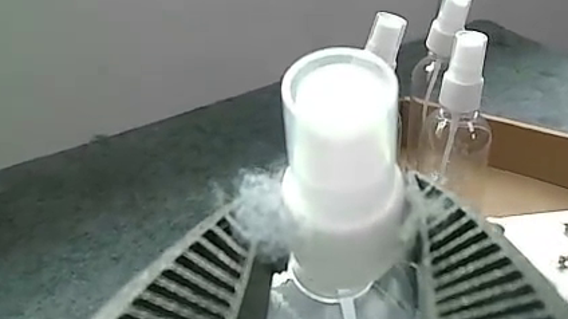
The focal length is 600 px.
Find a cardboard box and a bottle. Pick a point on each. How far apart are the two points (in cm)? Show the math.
Cardboard box: pixel (543, 169), depth ~ 45.2 cm
Bottle: pixel (454, 149), depth ~ 34.0 cm
Gap in the image plane ~ 9.1 cm
Depth gap = 45.2 - 34.0 = 11.2 cm
Distance = sqrt(gap in the image plane**2 + depth gap**2) = sqrt(9.1**2 + 11.2**2) = 14.4 cm
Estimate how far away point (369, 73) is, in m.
0.103
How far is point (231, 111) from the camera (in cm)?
55.7
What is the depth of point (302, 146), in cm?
10.6
